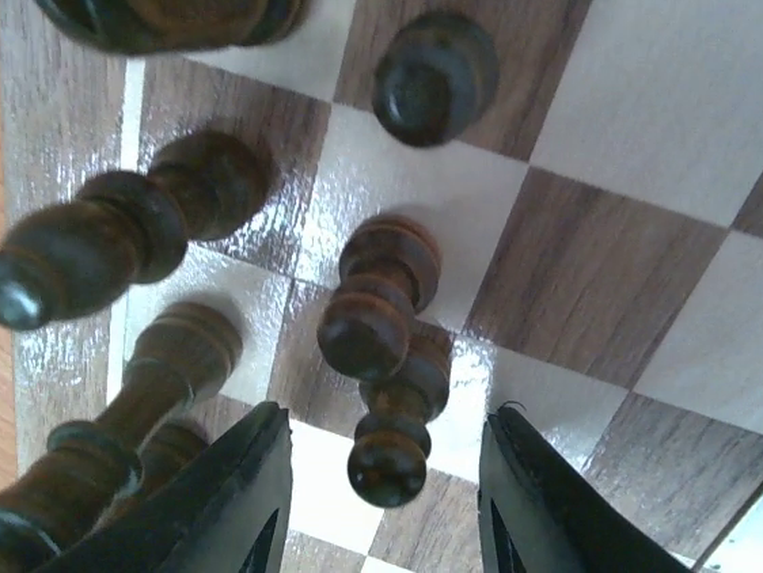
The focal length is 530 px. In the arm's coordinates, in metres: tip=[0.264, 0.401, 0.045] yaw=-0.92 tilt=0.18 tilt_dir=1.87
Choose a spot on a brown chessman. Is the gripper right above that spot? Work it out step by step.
Brown chessman: pixel (75, 254)
Going straight down, the gripper lands at: (394, 420)
Error right in the picture ≈ -0.026 m
Error up in the picture ≈ 0.047 m
Picture right, in the arm's axes = (cos(yaw), sin(yaw)) = (cos(-0.92), sin(-0.92)) = (0.606, -0.796)
Picture up, in the arm's axes = (-sin(yaw), cos(yaw)) = (0.796, 0.606)
Move = error right × picture right + error up × picture up = -0.026 × (0.606, -0.796) + 0.047 × (0.796, 0.606) = (0.022, 0.049) m
Target = tip + move = (0.264, 0.401) + (0.022, 0.049) = (0.286, 0.450) m
Distance to move = √(0.022² + 0.049²) = 0.054 m
Lined up (within 0.02 m)? 0.054 ≥ 0.02, so no
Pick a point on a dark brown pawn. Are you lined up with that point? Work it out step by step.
Dark brown pawn: pixel (391, 261)
Going straight down, the gripper lands at: (394, 420)
Error right in the picture ≈ 0.001 m
Error up in the picture ≈ 0.037 m
Picture right, in the arm's axes = (cos(yaw), sin(yaw)) = (cos(-0.92), sin(-0.92)) = (0.606, -0.796)
Picture up, in the arm's axes = (-sin(yaw), cos(yaw)) = (0.796, 0.606)
Move = error right × picture right + error up × picture up = 0.001 × (0.606, -0.796) + 0.037 × (0.796, 0.606) = (0.030, 0.022) m
Target = tip + move = (0.264, 0.401) + (0.030, 0.022) = (0.294, 0.423) m
Distance to move = √(0.030² + 0.022²) = 0.037 m
Lined up (within 0.02 m)? 0.037 ≥ 0.02, so no
